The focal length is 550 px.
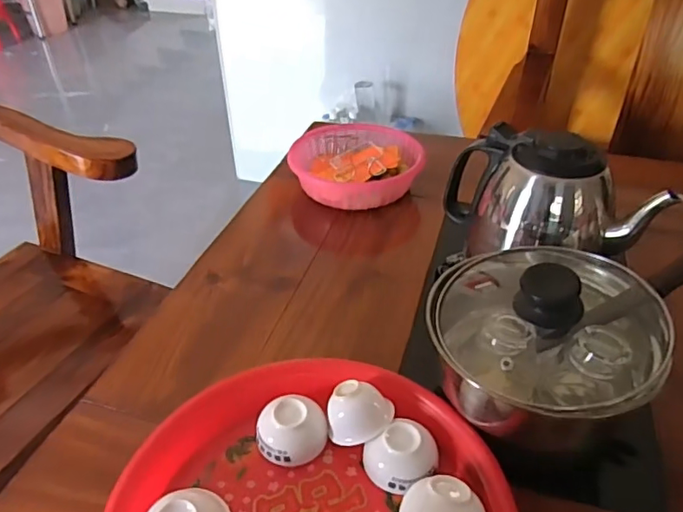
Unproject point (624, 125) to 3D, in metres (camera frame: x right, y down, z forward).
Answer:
(0.691, -0.319, 1.351)

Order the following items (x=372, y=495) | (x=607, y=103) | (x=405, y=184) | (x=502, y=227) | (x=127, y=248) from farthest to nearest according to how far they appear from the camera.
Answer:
1. (x=127, y=248)
2. (x=607, y=103)
3. (x=405, y=184)
4. (x=502, y=227)
5. (x=372, y=495)

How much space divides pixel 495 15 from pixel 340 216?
3.635ft

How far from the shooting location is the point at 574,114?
1.53 metres

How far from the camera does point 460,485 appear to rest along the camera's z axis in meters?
0.35

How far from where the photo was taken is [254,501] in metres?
0.38

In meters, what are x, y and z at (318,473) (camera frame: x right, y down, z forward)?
(-0.016, 0.158, 0.395)

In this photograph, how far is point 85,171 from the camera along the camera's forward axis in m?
0.99

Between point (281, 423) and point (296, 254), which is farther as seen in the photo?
point (296, 254)

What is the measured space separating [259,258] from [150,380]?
0.612 ft

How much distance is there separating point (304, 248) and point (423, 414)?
263 mm

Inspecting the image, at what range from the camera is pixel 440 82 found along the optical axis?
5.929ft

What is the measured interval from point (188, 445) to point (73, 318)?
78.3 centimetres

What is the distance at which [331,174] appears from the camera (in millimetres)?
698

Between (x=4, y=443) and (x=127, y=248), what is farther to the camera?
(x=127, y=248)

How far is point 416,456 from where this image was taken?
1.241 feet

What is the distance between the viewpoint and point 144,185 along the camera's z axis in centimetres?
217.8

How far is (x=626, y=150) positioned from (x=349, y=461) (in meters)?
1.26

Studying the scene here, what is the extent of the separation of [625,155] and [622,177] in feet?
0.45

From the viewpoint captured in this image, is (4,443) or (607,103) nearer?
(4,443)

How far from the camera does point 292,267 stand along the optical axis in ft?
1.93

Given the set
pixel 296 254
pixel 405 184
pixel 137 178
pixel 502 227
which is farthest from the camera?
pixel 137 178

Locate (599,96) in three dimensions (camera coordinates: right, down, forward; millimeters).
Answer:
(694, -429, 1490)
